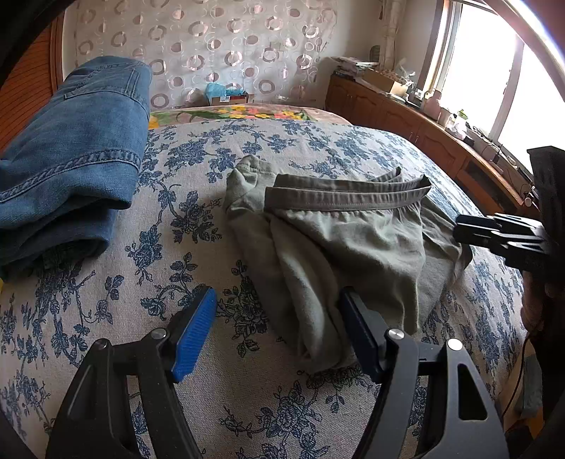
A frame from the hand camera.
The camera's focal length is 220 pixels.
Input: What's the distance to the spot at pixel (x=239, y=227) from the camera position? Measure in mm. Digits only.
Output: 135
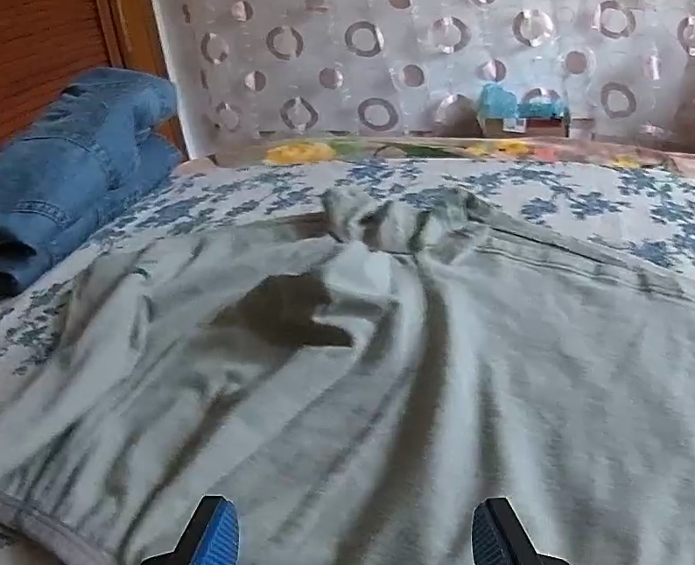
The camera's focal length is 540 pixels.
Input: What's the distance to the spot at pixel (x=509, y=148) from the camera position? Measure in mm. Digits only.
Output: 1196
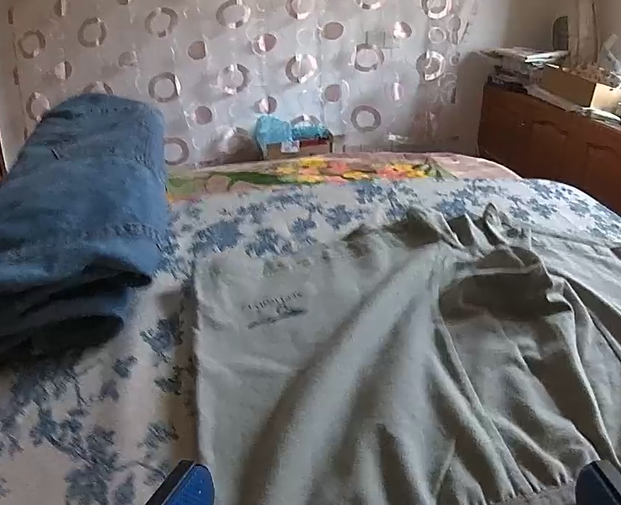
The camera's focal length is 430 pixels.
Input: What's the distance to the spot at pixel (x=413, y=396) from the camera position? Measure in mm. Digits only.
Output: 198
